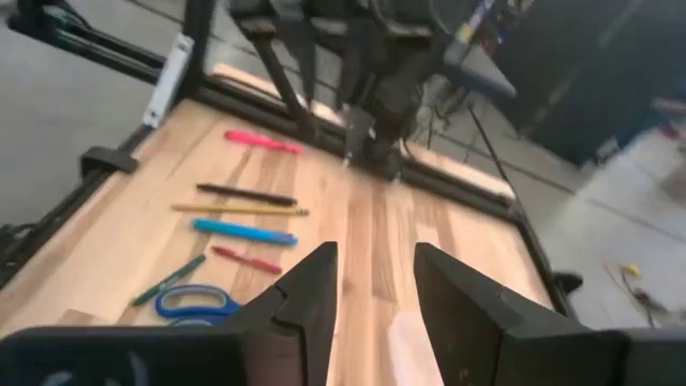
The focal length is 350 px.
Prompt: A gripper heading camera-right to come level with the black pen at x=284, y=202 halts here. Which error is this, overshot or stopped short?
(A) overshot (B) stopped short
Response: (A) overshot

Prompt: Hooking the scissors and towing it leftward across the picture would take it which way, toward the centre or away from the centre?
(A) toward the centre (B) away from the centre
Response: (B) away from the centre

Prompt: Sliding the blue pen at x=206, y=225 straight sideways out of the frame, which way is the longer trip, left or right?
(A) left (B) right
Response: (B) right

Prompt: Scanning the camera image from right to left, does the blue pen at x=206, y=225 show up earlier than the gripper?
(A) yes (B) no
Response: (B) no

Prompt: From the camera's own point of view, is the scissors toward its right or left?
(A) right (B) left
Response: (B) left

Prompt: If this photo were rotated 180 degrees, which would then sit nearer the bottom edge, the scissors or the black pen at x=284, y=202?
(A) the scissors (B) the black pen
Response: (B) the black pen

